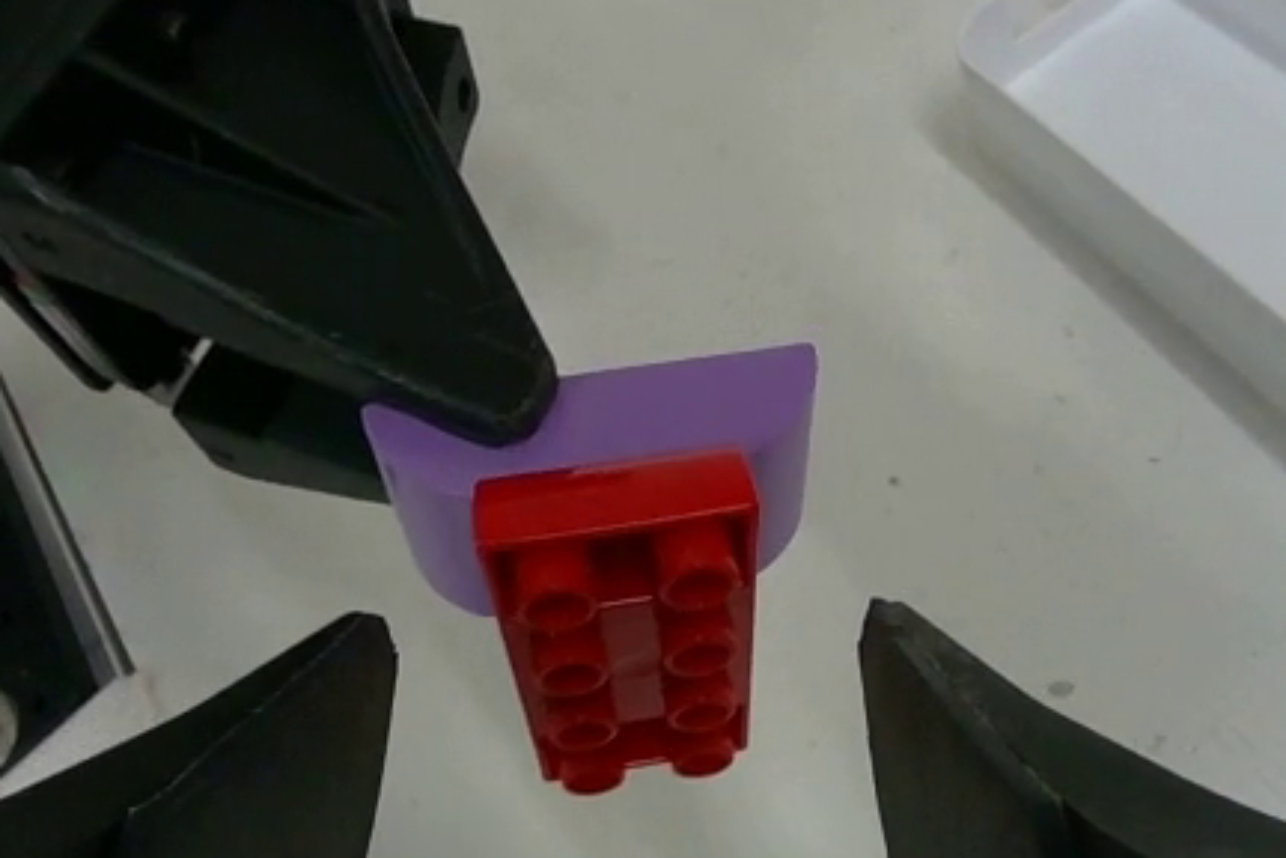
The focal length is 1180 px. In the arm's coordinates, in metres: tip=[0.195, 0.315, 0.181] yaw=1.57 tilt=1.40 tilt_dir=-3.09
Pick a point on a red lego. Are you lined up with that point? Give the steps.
Red lego: at (617, 564)
Where the gripper would land if lowered vertically: (625, 634)
Error right in the image ≈ 0.002 m
Error up in the image ≈ 0.006 m
Image right, in the arm's axes = (cos(yaw), sin(yaw)) = (cos(1.57), sin(1.57)) = (0.001, 1.000)
Image up, in the arm's axes = (-sin(yaw), cos(yaw)) = (-1.000, 0.001)
Move = error right × image right + error up × image up = 0.002 × (0.001, 1.000) + 0.006 × (-1.000, 0.001) = (-0.006, 0.002) m
Goal = tip + move = (0.195, 0.315) + (-0.006, 0.002) = (0.189, 0.317) m
Length of the move = √((-0.006)² + 0.002²) = 0.006 m
Lined up (within 0.02 m)? 0.006 < 0.02, so yes
